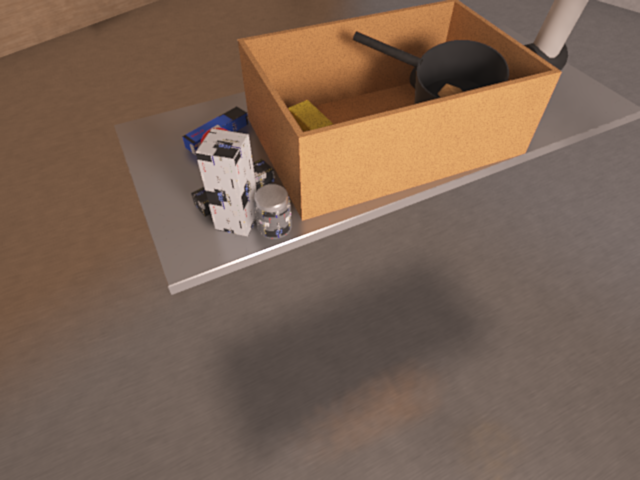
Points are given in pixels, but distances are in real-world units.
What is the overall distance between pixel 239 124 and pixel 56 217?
3.840ft

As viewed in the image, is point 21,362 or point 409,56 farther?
point 21,362

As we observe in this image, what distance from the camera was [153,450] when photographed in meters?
1.30

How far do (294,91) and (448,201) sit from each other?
102.3 cm

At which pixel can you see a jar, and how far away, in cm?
(272, 211), 87.4 cm

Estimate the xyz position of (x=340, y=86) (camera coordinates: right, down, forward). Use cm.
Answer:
(5.7, -42.3, 123.7)

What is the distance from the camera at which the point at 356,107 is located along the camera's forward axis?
1245mm

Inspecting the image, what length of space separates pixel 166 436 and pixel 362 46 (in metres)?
1.24

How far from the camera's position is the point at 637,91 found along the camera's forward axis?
253.3 cm

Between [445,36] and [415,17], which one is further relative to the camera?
[445,36]

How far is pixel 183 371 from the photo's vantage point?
4.781 ft

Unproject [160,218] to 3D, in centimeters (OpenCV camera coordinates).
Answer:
(-34.7, -4.7, 97.7)

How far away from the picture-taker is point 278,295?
1.65m

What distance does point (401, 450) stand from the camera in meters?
1.31

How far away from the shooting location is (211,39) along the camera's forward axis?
290.2cm

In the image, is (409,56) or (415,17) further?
(415,17)

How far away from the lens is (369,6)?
323.2 cm

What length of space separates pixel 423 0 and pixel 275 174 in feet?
9.46
